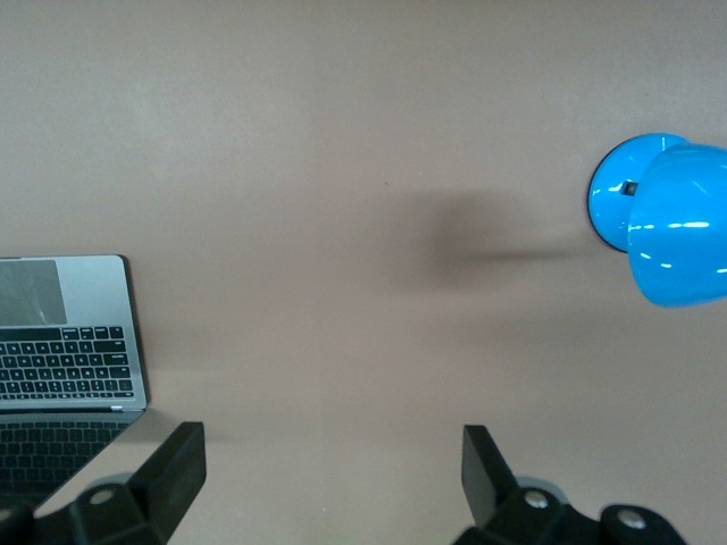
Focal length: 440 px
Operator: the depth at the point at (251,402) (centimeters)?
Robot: Roughly 59.1 cm.
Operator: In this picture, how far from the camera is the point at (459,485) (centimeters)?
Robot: The camera is 61.7 cm from the point at (459,485).
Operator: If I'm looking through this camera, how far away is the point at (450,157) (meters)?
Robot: 0.517 m.
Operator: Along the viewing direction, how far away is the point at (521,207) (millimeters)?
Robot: That's 529 mm.
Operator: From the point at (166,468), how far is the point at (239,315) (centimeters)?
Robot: I get 45.5 cm.
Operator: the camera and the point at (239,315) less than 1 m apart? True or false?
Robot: true
